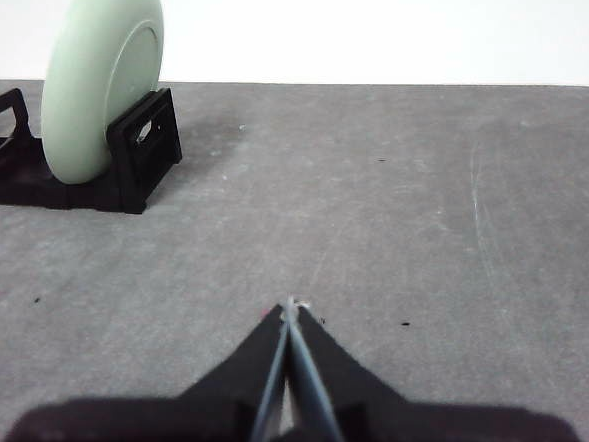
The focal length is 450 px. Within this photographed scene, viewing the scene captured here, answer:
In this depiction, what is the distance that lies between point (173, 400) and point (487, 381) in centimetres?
23.7

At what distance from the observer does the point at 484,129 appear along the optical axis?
21.62 inches

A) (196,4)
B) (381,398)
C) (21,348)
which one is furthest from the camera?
(196,4)

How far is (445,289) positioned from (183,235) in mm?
209

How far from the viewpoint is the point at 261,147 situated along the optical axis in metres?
0.522

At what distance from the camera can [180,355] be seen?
26.8 cm

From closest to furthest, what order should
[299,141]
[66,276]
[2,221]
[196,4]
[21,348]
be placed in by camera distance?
[21,348] < [66,276] < [2,221] < [299,141] < [196,4]

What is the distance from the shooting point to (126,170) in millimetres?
382

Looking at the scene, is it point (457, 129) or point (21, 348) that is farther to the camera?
point (457, 129)

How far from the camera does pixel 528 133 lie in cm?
53.8

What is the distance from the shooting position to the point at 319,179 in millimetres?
452

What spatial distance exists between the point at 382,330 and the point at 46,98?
0.275 metres

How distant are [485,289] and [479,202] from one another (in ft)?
0.396

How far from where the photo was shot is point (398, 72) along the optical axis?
702 mm

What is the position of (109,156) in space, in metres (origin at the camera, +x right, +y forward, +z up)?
(-0.159, 0.391, 0.056)

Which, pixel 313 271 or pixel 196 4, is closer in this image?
pixel 313 271

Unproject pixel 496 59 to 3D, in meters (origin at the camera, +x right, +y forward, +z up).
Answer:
(0.301, 0.679, 0.241)

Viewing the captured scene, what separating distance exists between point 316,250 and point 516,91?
492 millimetres

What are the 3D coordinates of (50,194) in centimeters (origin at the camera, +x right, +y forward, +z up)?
(-21.7, 40.3, 2.4)

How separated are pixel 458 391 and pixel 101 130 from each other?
31.4 cm

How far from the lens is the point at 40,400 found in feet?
0.796

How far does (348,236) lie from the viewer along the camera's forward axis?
36.8 cm

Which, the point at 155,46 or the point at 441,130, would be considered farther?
the point at 441,130
